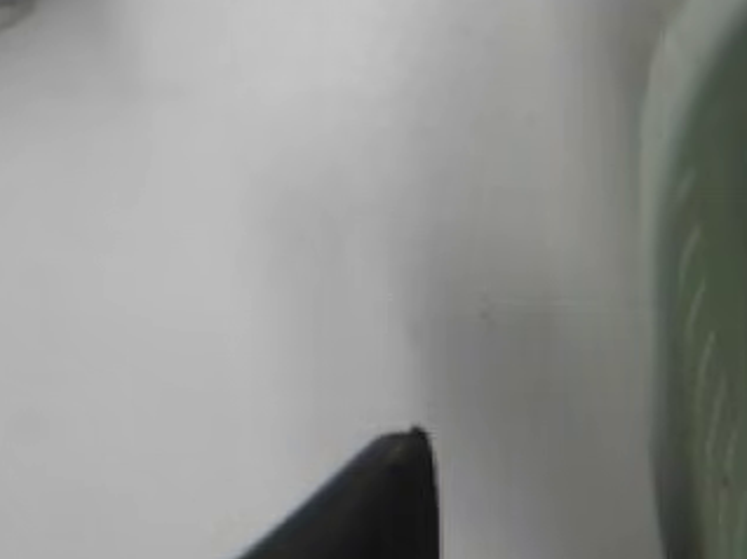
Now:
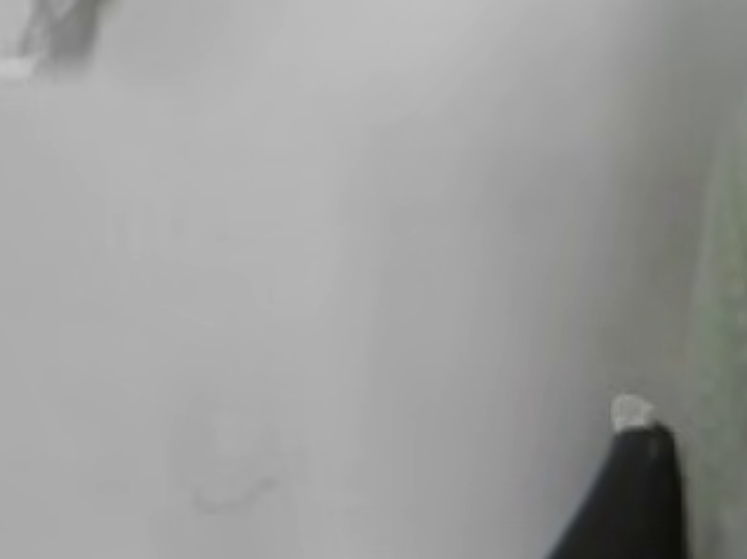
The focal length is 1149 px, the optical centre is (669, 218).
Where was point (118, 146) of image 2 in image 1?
out of view
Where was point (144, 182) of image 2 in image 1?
out of view
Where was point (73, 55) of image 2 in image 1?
out of view
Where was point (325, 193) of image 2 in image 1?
out of view
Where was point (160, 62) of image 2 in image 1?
out of view
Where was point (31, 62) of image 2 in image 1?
out of view
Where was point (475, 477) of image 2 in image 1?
out of view
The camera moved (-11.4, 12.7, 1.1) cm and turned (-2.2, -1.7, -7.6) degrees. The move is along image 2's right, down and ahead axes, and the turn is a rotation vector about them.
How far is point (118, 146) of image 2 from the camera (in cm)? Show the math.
Match in image 1: out of view, so can't triangulate
Estimated depth ≈ 21.9 cm
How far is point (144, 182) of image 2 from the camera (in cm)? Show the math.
Match in image 1: out of view, so can't triangulate
Estimated depth ≈ 22.1 cm
